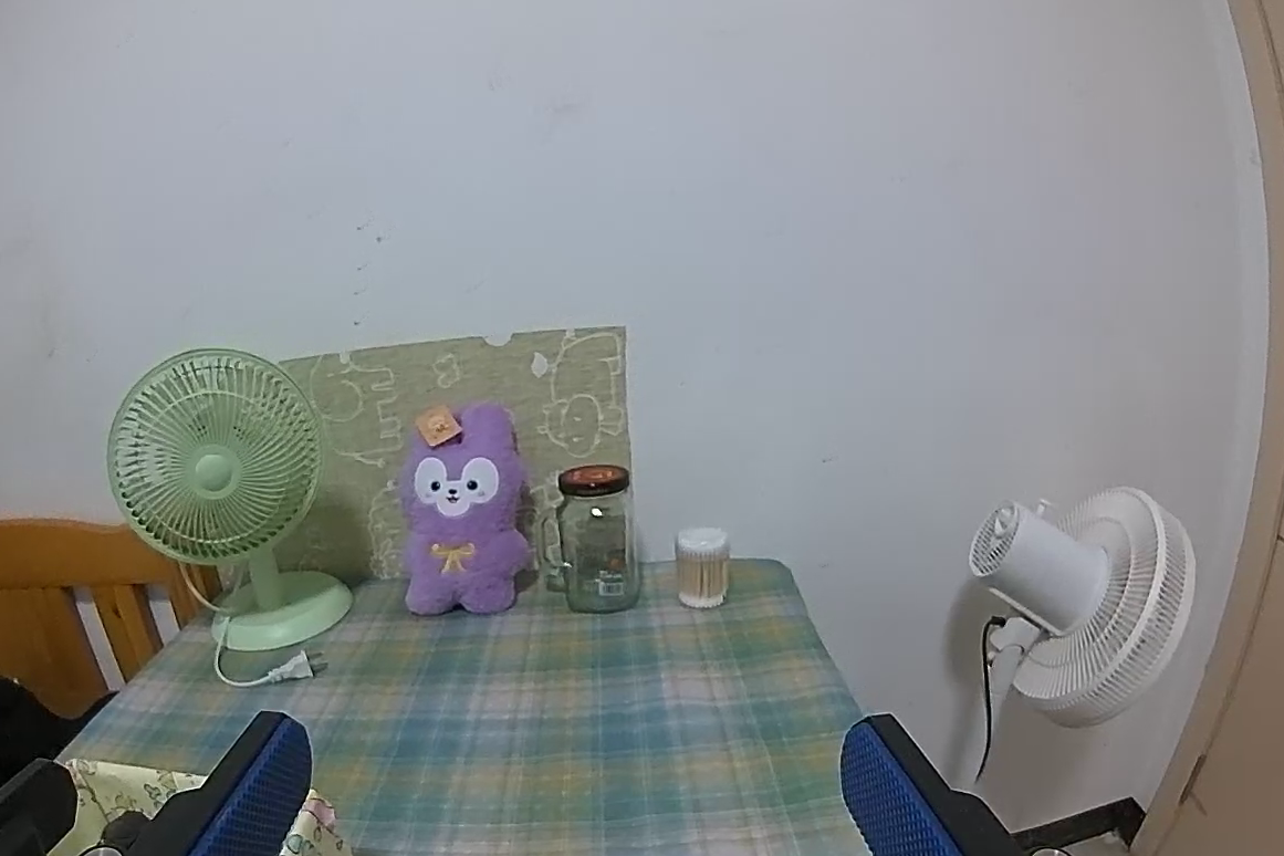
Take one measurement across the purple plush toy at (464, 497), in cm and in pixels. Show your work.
Actual size ≈ 22.1 cm
Edges: (460, 410), (470, 610)
Apparent size = √((470 - 460)² + (610 - 410)²) = 200 px
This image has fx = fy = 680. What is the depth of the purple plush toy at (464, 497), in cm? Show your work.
Distance = focal length · actual size / apparent size = 680 · 22.1 / 200 = 75.1 cm
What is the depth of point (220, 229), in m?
0.69
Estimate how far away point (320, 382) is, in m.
0.76
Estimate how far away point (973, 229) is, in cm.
66.6
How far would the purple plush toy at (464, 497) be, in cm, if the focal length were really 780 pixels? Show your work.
Distance = focal length · actual size / apparent size = 780 · 22.1 / 200 = 86.2 cm
